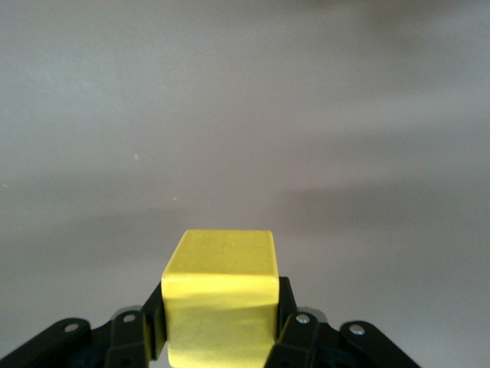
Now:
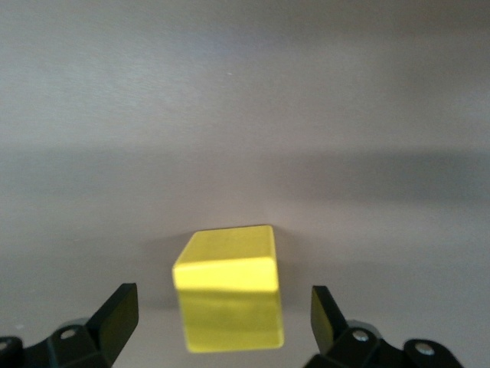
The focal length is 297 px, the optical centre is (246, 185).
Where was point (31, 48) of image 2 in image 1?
[171, 33]
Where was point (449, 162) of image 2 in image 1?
[402, 63]
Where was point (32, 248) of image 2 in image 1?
[177, 150]
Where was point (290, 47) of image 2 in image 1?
[311, 12]
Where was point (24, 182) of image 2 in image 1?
[170, 110]
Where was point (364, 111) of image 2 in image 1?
[353, 41]
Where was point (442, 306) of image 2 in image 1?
[409, 146]
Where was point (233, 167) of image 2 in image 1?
[287, 83]
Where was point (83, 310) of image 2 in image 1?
[209, 183]
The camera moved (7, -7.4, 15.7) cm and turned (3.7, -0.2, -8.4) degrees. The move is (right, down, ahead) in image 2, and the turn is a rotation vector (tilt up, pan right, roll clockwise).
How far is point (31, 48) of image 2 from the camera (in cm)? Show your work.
In image 1: (171, 33)
Lens distortion: small
Corrected for the turn = (171, 33) rotated by (-3.7, 0.2, 8.4) degrees = (195, 48)
Disparity in x = 195 - 31 = 164 px
Pixels from centre = 195 - 246 = -51 px
Depth = (focal length * move right - pixels from centre * move ahead) / disparity = (297 * 7 - (-51) * 15.7) / 164 = (2079 - (-800.7)) / 164 = 2879.7 / 164 = 17.6 cm
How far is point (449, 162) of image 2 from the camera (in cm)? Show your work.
In image 1: (402, 63)
Lens distortion: small
Corrected for the turn = (402, 63) rotated by (-3.7, 0.2, 8.4) degrees = (414, 108)
Disparity in y = 108 - 162 = -54 px
Pixels from centre = 108 - 185 = -77 px
Depth = (focal length * move down - pixels from centre * move ahead) / disparity = (297 * (-7.4) - (-77) * 15.7) / (-54) = (-2197.8 - (-1208.9)) / (-54) = -988.9 / (-54) = 18.3 cm
